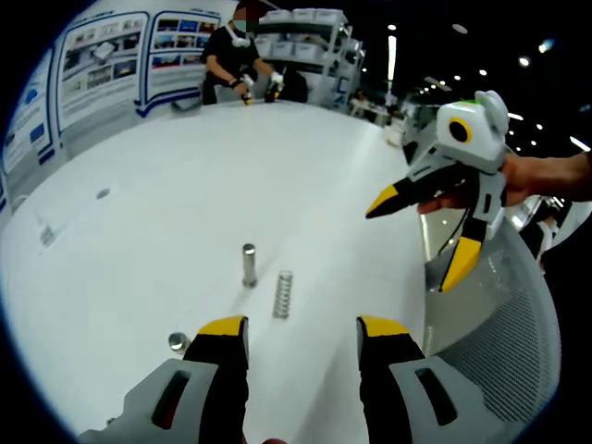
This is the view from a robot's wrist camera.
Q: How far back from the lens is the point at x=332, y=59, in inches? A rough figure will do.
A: 60 inches.
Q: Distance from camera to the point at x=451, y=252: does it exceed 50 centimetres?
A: No.
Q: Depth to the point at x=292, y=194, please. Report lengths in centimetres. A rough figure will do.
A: 35 centimetres.
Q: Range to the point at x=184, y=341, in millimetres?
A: 99 millimetres.
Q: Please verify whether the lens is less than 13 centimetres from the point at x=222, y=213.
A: No.
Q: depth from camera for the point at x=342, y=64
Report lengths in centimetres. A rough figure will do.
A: 227 centimetres.
